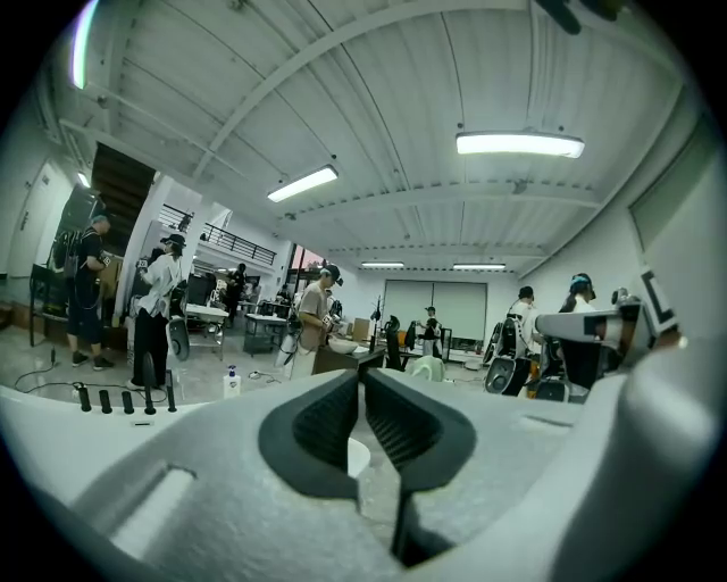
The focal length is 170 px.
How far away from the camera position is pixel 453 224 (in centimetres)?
274.3

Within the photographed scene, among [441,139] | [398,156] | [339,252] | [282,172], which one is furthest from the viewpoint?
[339,252]

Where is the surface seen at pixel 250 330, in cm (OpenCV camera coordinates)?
(-223.6, 88.6, 301.2)

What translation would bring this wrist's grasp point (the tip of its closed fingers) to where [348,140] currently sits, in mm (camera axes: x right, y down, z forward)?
(-165, -1608, 1400)

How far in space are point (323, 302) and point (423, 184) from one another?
194.1 cm

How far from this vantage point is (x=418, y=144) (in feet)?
4.715

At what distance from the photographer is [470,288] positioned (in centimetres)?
431.4

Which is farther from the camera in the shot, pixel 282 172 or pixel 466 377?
pixel 466 377

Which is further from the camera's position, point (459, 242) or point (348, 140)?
point (459, 242)

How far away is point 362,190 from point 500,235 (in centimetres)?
267.7

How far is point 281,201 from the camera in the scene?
9.093 ft

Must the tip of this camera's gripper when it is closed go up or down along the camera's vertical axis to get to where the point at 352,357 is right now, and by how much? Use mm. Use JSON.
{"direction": "down", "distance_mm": 617}

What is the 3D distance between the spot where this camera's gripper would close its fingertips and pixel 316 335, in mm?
1641

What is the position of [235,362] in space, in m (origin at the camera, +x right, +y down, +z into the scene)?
(-2.150, 1.292, 2.379)

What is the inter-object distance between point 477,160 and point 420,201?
852 millimetres

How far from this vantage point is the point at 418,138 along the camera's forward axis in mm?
1357

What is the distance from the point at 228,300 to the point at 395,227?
14.004 ft

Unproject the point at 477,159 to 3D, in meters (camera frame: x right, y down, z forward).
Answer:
(1.242, -1.368, 1.406)

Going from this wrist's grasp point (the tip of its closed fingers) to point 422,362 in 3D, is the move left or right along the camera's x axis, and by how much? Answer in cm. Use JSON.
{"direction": "right", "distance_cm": 57.7}

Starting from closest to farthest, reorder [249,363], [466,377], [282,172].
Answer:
[282,172], [249,363], [466,377]

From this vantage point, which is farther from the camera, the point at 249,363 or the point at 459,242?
the point at 459,242

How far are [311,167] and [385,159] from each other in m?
0.963

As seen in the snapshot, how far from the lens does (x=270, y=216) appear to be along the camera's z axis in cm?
329.1

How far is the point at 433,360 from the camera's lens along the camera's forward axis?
1.602 metres

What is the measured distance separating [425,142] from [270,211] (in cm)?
308.7

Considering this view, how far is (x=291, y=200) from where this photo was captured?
272.6 centimetres

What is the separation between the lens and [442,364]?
1.664 meters
